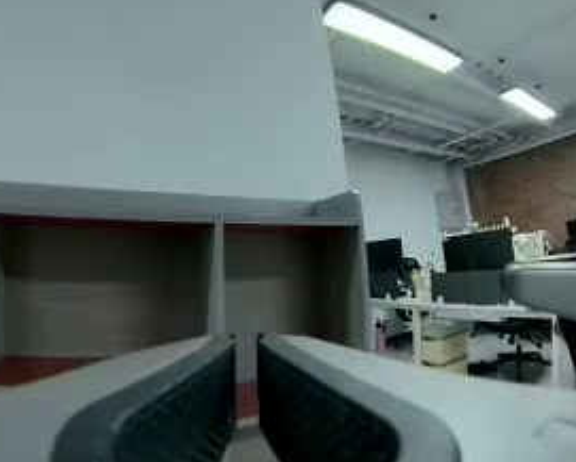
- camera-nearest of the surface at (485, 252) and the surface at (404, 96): the surface at (485, 252)
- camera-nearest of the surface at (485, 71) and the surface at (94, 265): the surface at (94, 265)
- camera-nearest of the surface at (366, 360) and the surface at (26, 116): the surface at (366, 360)
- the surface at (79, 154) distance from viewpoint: 43.9 centimeters
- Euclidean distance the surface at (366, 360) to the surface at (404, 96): 369.5 centimeters
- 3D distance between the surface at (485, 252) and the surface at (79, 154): 262.7 centimeters
